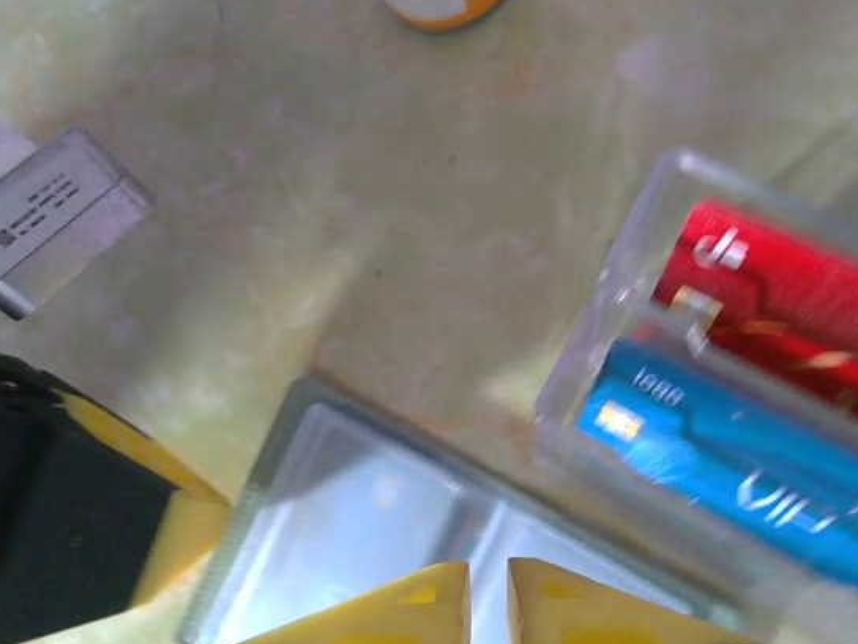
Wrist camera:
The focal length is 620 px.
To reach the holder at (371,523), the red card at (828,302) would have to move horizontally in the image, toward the left.
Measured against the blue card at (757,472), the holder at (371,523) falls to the left in the image.
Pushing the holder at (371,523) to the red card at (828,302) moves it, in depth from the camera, closer
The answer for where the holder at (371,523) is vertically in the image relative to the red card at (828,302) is down.
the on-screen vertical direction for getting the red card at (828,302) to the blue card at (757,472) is down
